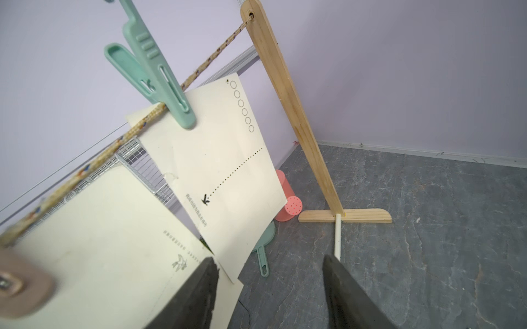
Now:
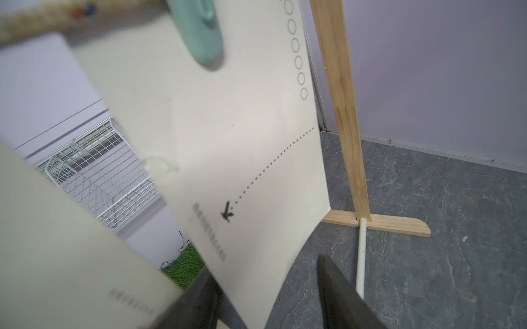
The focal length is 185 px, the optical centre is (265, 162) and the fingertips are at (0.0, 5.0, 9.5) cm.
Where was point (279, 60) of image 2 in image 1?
[230, 114]
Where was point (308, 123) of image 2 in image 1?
[258, 145]
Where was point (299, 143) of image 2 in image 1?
[252, 158]
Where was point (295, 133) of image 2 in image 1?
[248, 152]
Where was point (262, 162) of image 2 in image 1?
[226, 172]
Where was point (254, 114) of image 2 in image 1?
[221, 144]
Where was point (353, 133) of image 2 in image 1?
[311, 144]
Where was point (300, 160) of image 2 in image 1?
[255, 169]
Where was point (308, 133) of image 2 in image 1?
[258, 152]
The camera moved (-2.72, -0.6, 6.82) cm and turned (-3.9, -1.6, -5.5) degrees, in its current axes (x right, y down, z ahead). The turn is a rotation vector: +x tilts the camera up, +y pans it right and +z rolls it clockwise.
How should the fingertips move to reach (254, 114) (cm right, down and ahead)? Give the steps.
In image 1: (221, 144)
Lens distortion: small
Corrected for the turn = (221, 144) rotated by (3.9, 1.6, 5.5) degrees = (229, 127)
Shift in x = 229 - 254 = -25 px
Pixels from centre = 229 - 265 = -36 px
Depth = (focal length * move right - pixels from centre * move ahead) / shift = (185 * (-2.72) - (-36) * 6.82) / (-25) = (-503.2 - (-245.52)) / (-25) = -257.68 / (-25) = 10.3 cm
Right of the camera ~ -0.6 cm
Down from the camera ~ -2.5 cm
From the fingertips = (right, down, depth) - fingertips = (-0.6, -2.5, 10.3) - (0.0, 5.0, 9.5) = (-0.6, -7.5, 0.8) cm
Would the fingertips close on that exact spot? no
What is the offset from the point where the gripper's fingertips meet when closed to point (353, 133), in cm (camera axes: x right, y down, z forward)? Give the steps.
In image 1: (311, 144)
Lens distortion: small
Corrected for the turn = (311, 144) rotated by (3.9, 1.6, 5.5) degrees = (319, 136)
Shift in x = 319 - 353 = -34 px
Pixels from centre = 319 - 265 = 54 px
Depth = (focal length * move right - pixels from centre * move ahead) / shift = (185 * (-2.72) - 54 * 6.82) / (-34) = (-503.2 - 368.28) / (-34) = -871.48 / (-34) = 25.6 cm
Right of the camera ~ 12.1 cm
Down from the camera ~ -3.8 cm
From the fingertips = (right, down, depth) - fingertips = (12.1, -3.8, 25.6) - (0.0, 5.0, 9.5) = (12.1, -8.8, 16.1) cm
Would the fingertips close on that exact spot? no
